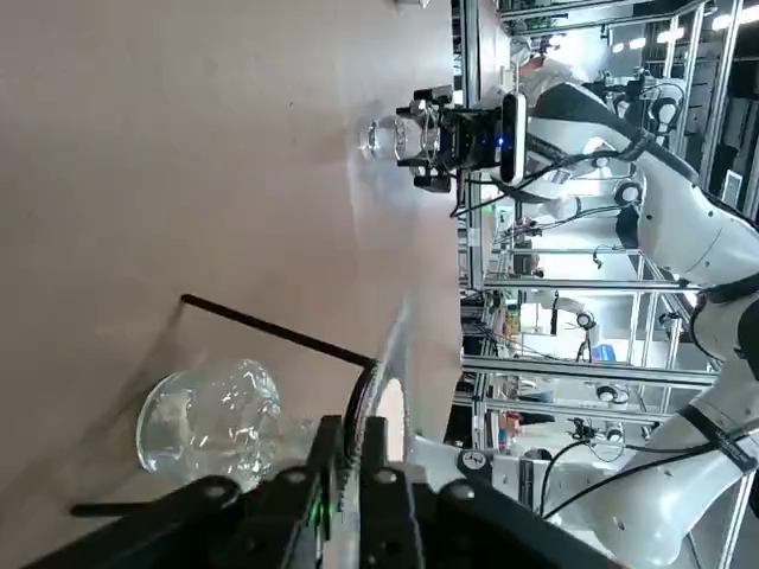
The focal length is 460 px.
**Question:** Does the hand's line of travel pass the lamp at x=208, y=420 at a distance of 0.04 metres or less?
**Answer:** no

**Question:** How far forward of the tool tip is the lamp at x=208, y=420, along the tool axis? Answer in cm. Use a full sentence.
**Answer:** The forward distance from the fingertips along the gripper's pointing direction to the lamp at x=208, y=420 is 7.6 centimetres.

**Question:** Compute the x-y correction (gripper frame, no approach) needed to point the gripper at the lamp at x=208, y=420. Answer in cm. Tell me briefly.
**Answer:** The gripper should go 8.3 centimetres left and 2.6 centimetres down.

